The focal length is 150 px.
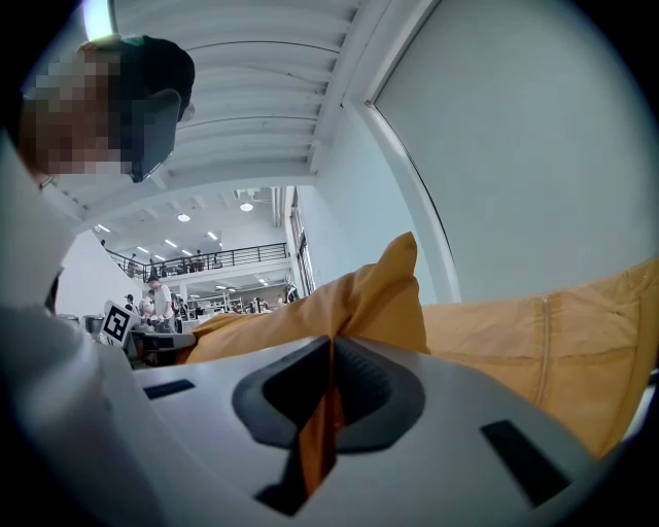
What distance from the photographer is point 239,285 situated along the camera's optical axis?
502.6 cm

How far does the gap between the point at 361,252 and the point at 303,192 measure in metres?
2.13

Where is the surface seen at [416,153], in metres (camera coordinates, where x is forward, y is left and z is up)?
(0.788, -0.523, 0.641)

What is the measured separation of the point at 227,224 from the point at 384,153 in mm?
5840

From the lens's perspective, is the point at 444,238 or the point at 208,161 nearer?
the point at 444,238

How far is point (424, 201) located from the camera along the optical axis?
77.5cm

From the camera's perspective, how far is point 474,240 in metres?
0.60

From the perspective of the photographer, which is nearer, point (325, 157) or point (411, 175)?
point (411, 175)

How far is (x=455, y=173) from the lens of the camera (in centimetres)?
61.0

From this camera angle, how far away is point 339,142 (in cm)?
127.7

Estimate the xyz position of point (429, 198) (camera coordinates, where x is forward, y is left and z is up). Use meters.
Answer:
(0.788, -0.571, 0.346)

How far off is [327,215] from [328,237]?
0.869ft

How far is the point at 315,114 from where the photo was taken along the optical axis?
130.0cm

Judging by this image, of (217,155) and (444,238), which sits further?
(217,155)

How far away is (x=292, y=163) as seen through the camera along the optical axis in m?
1.87

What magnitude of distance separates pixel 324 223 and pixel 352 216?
0.73 m

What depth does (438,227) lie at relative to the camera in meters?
0.75

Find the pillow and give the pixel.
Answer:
(370, 300)
